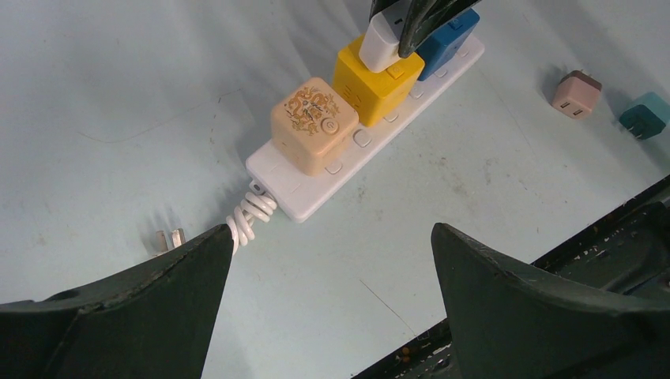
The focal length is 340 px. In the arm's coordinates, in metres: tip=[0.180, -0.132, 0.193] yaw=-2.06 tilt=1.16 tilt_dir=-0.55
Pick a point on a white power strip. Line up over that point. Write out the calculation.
White power strip: at (301, 193)
Spot straight below the gripper: (307, 261)
Offset right in the picture ~ -0.008 m
Offset up in the picture ~ 0.060 m
Picture right, in the arm's axes = (cos(yaw), sin(yaw)) = (cos(-2.06), sin(-2.06)) = (-0.470, -0.883)
Picture up, in the arm's axes = (-sin(yaw), cos(yaw)) = (0.883, -0.470)
Move = offset right * picture right + offset up * picture up = -0.008 * (-0.470, -0.883) + 0.060 * (0.883, -0.470) = (0.057, -0.021) m
Target = tip + move = (0.180, -0.132) + (0.057, -0.021) = (0.237, -0.153) m
Distance to move = sqrt(0.057**2 + (-0.021)**2) = 0.061 m
Lined up before the move (within 0.02 m)? 0.061 >= 0.02, so no
